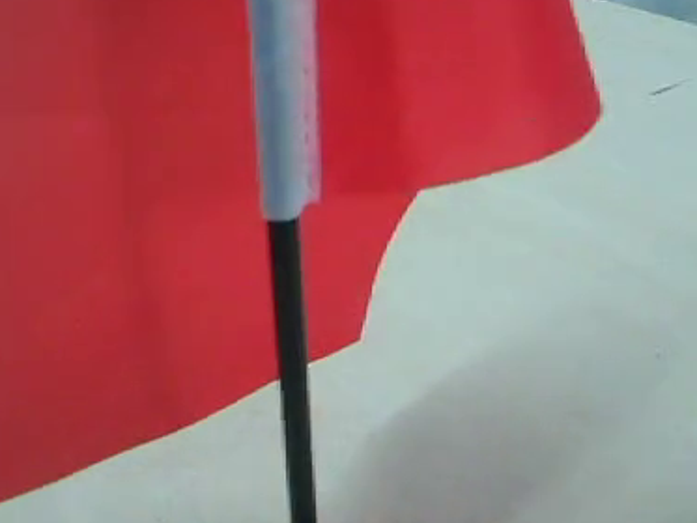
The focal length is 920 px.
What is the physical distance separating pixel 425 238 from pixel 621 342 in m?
0.085

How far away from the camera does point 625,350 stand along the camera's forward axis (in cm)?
30.5

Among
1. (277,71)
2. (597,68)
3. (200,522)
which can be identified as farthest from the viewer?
(597,68)

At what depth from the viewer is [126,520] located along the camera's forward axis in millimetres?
263

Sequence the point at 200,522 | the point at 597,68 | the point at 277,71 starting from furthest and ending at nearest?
1. the point at 597,68
2. the point at 200,522
3. the point at 277,71

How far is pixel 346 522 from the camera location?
25.9 cm

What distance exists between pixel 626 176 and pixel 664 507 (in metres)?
0.164

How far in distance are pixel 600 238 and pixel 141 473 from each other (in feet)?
0.616

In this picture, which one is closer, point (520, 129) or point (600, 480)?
point (520, 129)

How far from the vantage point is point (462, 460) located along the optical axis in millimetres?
274

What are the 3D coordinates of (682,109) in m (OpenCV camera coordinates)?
(0.154, -0.070, 0.426)

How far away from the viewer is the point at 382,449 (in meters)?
0.278

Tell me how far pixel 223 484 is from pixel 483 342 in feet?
0.320

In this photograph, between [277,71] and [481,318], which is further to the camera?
[481,318]

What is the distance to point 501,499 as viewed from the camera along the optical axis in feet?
0.862

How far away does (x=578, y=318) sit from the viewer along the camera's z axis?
318mm

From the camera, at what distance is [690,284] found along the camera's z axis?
0.329 meters

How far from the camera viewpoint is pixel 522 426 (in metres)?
0.283

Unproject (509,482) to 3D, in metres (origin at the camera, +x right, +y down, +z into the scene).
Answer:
(0.045, 0.061, 0.267)

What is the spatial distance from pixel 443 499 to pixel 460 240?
11.9 centimetres

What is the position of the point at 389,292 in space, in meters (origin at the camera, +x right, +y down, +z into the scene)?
(0.015, 0.011, 0.333)

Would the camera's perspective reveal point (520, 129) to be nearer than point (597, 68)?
Yes

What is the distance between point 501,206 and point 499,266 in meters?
0.038
